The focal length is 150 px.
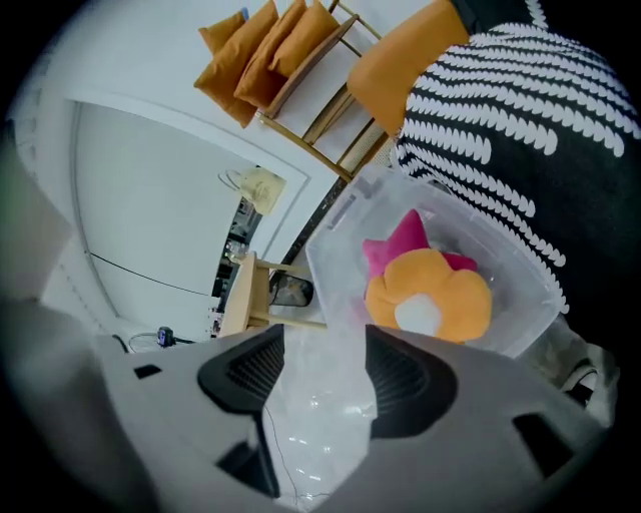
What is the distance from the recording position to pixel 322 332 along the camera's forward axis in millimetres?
811

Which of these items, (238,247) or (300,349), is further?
(238,247)

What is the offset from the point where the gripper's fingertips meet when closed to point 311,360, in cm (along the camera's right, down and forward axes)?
(-6.1, 58.7, 68.9)

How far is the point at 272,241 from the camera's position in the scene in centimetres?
122.3

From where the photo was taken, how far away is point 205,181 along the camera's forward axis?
86.9cm

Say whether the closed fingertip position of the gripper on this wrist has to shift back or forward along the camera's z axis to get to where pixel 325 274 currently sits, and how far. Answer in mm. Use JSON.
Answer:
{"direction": "forward", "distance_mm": 480}

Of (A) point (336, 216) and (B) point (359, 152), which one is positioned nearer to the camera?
(A) point (336, 216)

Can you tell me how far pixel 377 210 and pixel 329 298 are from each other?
388 millimetres

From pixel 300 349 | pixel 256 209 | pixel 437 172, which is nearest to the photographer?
pixel 437 172

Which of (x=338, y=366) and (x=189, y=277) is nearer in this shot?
(x=338, y=366)

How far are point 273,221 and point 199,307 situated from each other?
174.5 centimetres

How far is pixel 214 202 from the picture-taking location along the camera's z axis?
1.00 m

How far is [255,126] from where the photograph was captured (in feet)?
2.23

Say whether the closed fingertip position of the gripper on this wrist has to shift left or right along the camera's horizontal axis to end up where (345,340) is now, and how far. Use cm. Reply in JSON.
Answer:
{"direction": "right", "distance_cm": 9.0}

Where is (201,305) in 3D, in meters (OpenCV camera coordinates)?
(-1.652, 0.703, 1.676)

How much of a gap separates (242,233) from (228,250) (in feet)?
1.13

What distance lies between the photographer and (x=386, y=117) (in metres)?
0.29

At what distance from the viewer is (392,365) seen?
66 mm

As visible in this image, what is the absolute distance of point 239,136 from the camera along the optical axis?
0.69 metres

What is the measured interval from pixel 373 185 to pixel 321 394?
105.5cm

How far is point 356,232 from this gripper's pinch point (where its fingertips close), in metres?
0.56

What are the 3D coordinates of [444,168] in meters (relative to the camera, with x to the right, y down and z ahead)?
(0.278, -0.195, 0.266)

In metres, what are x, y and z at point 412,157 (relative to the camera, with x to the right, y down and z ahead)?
(0.262, -0.282, 0.366)

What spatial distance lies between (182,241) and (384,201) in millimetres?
1639

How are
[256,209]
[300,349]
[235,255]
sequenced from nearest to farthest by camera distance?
1. [300,349]
2. [256,209]
3. [235,255]

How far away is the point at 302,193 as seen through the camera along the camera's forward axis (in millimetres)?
1030

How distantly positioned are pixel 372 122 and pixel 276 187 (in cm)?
76.0
